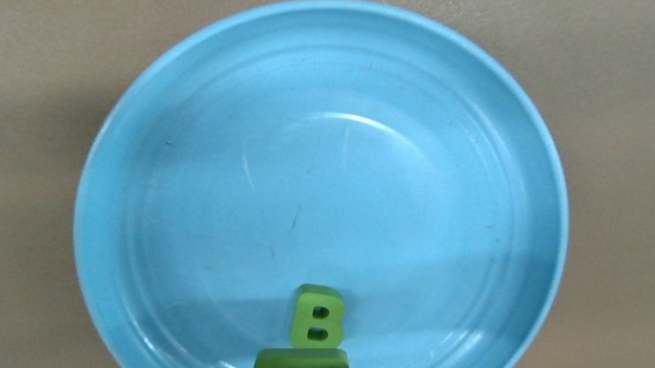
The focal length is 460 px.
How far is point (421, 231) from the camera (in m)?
0.202
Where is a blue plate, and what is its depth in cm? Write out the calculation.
Position in the image: (342, 145)
Endpoints: (78, 201), (567, 222)
Apparent size = √((567 - 78)² + (222 - 201)²) = 489 px
Real size ≈ 18.9 cm
Distance from the camera = focal length × real size / apparent size = 460 × 18.9 / 489 = 17.8 cm
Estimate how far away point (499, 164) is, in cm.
18.9
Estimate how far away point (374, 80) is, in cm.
17.6
